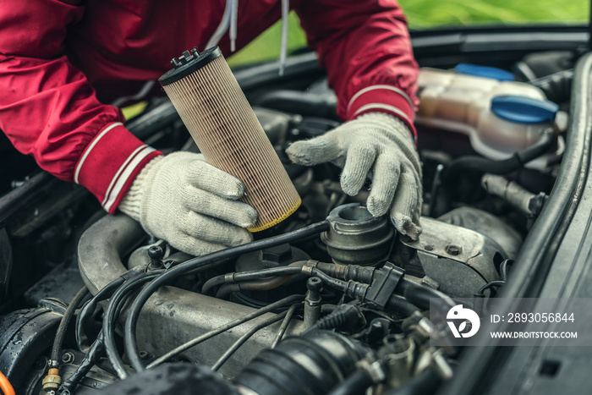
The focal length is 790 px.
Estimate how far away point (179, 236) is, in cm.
76.6
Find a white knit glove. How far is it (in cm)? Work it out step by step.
Location: (190, 205)
Edge pixels: (133, 183), (251, 225)
Size in the image = sqrt((251 - 133)^2 + (225 - 183)^2) = 125 px
Physical size: about 12.2 cm
Depth = focal length * physical size / size in the image = 790 * 12.2 / 125 = 77.1 cm
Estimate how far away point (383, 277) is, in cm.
67.7
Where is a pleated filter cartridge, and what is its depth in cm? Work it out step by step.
Location: (229, 133)
Edge pixels: (180, 57), (285, 217)
Size in the image = sqrt((285 - 180)^2 + (217 - 57)^2) = 191 px
Physical size: about 17.6 cm
Depth = focal length * physical size / size in the image = 790 * 17.6 / 191 = 72.8 cm
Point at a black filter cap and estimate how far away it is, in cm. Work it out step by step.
Location: (189, 64)
Edge pixels: (158, 81), (219, 48)
Size in the image = sqrt((219 - 158)^2 + (81 - 48)^2) = 69 px
Physical size: about 6.1 cm
Depth = focal length * physical size / size in the image = 790 * 6.1 / 69 = 69.8 cm
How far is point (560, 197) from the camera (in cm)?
69.6
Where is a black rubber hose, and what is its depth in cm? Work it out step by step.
Location: (202, 265)
Edge pixels: (124, 331), (326, 221)
Size in the image = sqrt((326 - 124)^2 + (331 - 221)^2) = 230 px
Physical size: about 20.8 cm
Depth = focal length * physical size / size in the image = 790 * 20.8 / 230 = 71.4 cm
